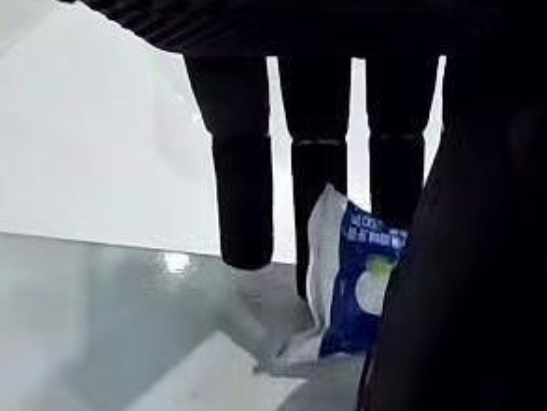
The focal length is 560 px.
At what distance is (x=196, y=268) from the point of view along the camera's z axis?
6.52 inches

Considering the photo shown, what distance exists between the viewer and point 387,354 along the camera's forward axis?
0.206 ft

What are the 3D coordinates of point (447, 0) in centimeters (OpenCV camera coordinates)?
(1.6, -1.9, 5.2)

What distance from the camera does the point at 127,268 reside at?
16.4cm

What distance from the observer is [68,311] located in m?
0.149

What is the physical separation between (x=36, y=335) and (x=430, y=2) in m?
0.122

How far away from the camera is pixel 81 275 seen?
161 millimetres

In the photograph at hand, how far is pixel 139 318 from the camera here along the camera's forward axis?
0.148 m

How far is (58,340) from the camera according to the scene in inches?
5.55

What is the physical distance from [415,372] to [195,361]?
89mm

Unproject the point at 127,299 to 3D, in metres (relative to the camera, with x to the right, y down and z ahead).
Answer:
(-0.035, 0.024, 0.153)

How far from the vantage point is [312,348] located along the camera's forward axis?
0.139 m

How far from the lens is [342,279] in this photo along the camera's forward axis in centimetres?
13.6

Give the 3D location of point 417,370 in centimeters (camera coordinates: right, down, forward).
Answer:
(1.5, 1.7, 5.7)
